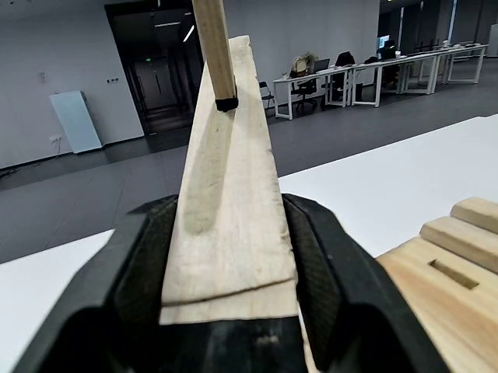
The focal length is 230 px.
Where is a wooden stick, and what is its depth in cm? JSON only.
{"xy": [208, 11], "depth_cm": 9.0}
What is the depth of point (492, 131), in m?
0.578
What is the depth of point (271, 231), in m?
0.077
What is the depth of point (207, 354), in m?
0.055
